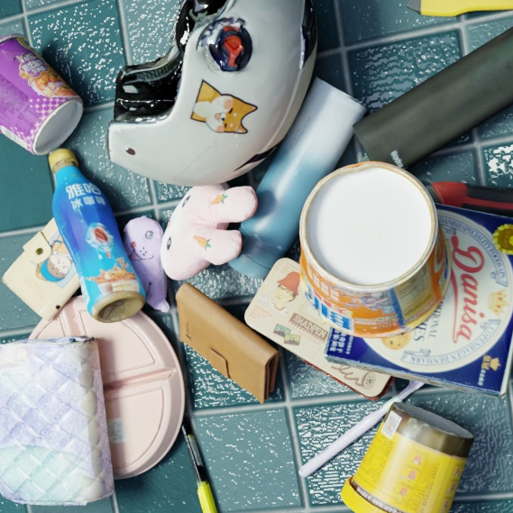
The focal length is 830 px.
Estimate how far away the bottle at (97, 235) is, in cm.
94.1
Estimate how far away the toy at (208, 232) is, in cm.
88.3
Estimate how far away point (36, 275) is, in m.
0.974
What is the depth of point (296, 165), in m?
0.849
